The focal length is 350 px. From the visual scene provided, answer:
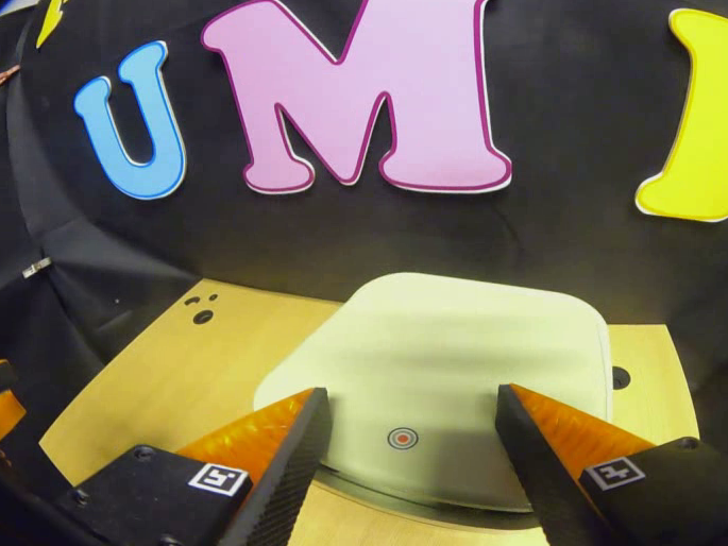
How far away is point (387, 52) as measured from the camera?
0.862ft

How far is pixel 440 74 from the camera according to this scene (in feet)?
0.866

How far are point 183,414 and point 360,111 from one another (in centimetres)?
59.1

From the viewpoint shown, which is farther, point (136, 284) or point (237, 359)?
point (136, 284)

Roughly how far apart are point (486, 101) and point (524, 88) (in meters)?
0.041

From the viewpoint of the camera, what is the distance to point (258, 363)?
58.4 centimetres

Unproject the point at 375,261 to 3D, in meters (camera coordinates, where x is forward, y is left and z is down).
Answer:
(0.516, -0.018, -0.019)

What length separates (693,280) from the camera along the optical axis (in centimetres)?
32.2

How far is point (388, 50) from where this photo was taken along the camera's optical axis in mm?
261

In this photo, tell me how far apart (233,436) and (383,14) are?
36.8 cm

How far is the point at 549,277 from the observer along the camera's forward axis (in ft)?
1.390

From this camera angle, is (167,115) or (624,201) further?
(167,115)

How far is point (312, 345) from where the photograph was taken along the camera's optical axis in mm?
218

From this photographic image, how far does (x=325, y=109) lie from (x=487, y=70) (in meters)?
0.178

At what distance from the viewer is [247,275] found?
0.716 m

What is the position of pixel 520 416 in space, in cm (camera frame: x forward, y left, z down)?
(11.1, -5.8, 6.5)

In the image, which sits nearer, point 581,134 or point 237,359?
point 581,134

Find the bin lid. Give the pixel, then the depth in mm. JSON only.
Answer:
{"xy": [446, 350], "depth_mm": 197}
